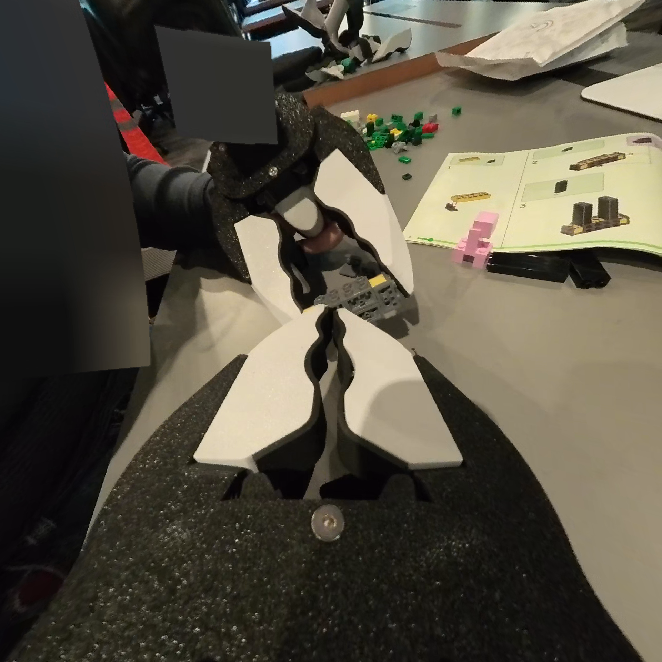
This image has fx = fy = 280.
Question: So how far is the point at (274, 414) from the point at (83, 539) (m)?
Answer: 0.239m

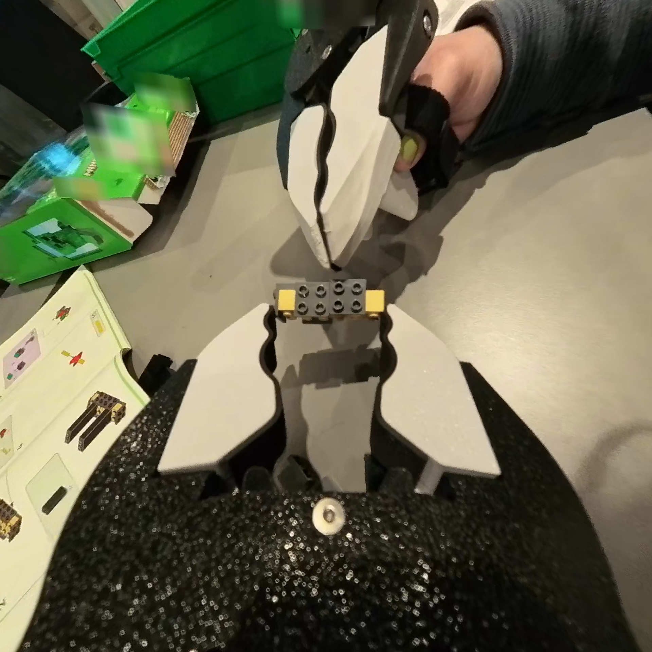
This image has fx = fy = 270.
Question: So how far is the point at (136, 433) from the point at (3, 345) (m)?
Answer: 0.443m

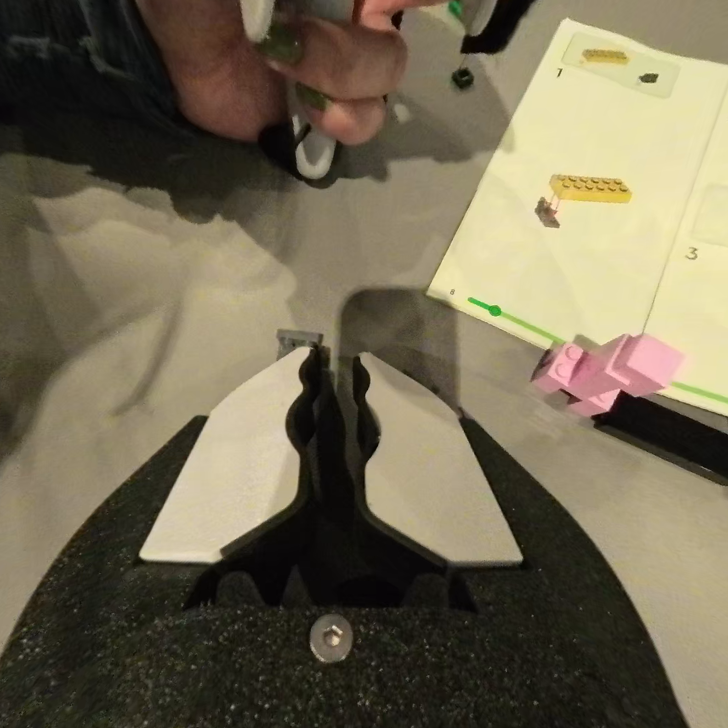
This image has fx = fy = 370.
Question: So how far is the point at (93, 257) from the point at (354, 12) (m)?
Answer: 0.138m

